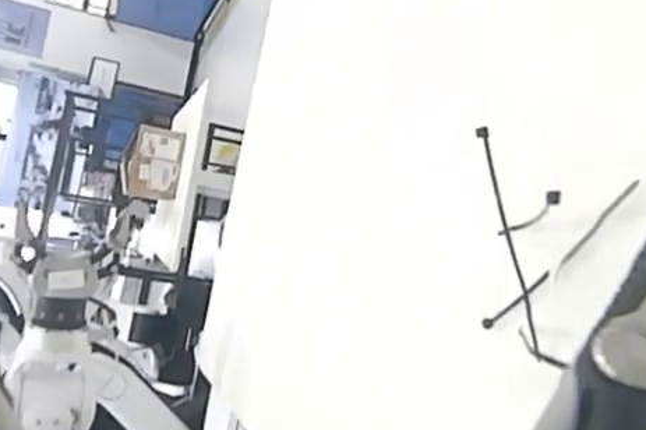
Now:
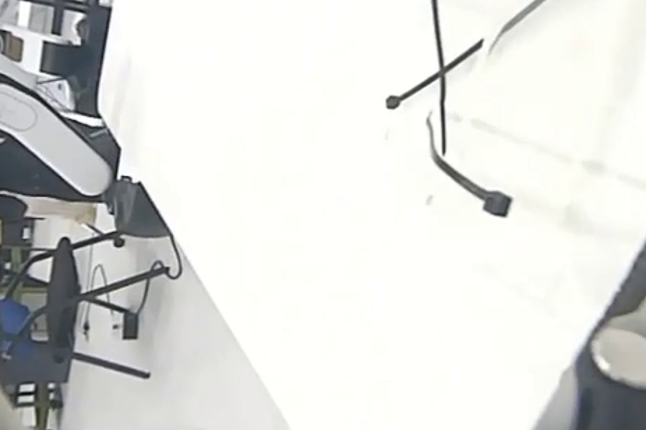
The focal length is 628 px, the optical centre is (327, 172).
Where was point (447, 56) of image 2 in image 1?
[527, 282]
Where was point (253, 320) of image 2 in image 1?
out of view
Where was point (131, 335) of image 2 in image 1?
out of view
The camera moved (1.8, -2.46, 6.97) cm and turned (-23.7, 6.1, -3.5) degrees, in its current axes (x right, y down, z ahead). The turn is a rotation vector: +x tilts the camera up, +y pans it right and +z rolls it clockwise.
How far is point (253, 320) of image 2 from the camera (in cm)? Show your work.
In image 1: out of view, so can't triangulate
Depth: about 34.1 cm
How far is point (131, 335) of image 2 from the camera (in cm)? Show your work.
In image 1: out of view, so can't triangulate
Depth: about 314.3 cm
